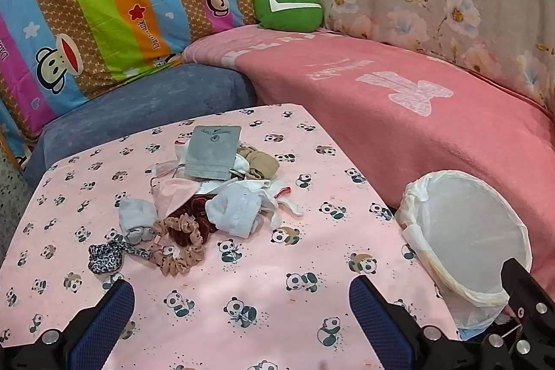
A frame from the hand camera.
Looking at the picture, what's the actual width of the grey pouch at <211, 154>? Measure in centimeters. 7.4
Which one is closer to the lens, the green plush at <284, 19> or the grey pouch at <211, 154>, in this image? grey pouch
